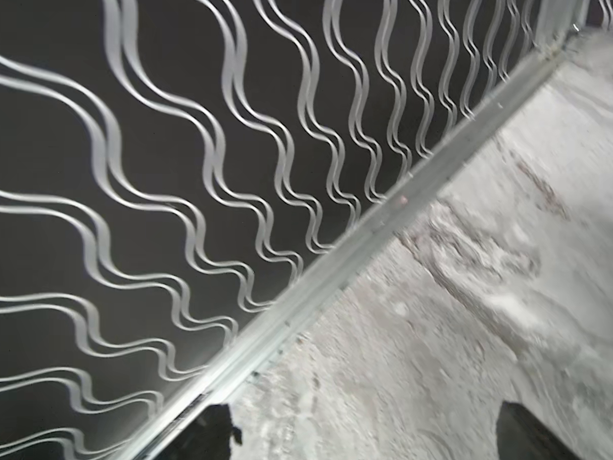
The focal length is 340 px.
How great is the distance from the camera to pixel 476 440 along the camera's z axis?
0.19 m

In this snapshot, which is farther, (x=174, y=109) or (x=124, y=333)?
(x=124, y=333)

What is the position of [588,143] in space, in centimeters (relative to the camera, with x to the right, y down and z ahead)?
(26.8, -7.8, 28.2)

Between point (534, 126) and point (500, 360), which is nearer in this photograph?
point (500, 360)

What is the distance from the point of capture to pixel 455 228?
0.930ft

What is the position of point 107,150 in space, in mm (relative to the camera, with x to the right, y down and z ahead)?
(-100, -38, 199)

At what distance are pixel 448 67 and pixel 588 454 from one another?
326 mm

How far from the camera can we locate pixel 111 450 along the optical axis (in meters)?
0.31

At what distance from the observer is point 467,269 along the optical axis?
259mm

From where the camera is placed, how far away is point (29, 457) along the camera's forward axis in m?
0.27

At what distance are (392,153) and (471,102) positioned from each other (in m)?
0.14

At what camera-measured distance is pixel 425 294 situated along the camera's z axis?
0.851ft

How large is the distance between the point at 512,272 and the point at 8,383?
1.108 feet

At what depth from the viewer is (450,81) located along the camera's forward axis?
1.132ft

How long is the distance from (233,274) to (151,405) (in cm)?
12.6

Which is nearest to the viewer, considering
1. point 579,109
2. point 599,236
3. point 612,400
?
point 612,400

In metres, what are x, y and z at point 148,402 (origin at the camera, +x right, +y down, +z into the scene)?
(-0.127, 0.135, 0.307)

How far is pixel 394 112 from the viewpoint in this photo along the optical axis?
1.043 feet

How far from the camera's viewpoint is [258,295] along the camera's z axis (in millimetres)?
327

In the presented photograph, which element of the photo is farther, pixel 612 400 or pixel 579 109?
pixel 579 109

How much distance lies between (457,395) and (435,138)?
0.871ft

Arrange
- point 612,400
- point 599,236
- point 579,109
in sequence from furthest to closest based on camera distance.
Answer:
point 579,109 → point 599,236 → point 612,400

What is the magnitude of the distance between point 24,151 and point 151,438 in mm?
237
